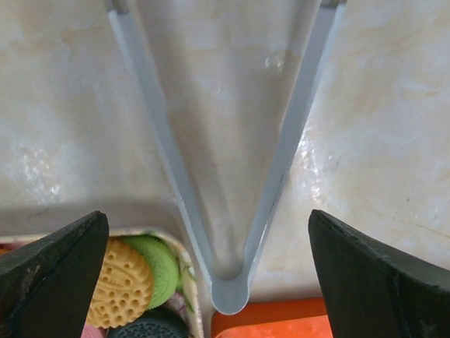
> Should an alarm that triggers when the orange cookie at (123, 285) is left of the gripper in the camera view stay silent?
no
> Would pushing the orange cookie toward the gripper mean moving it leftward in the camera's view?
no
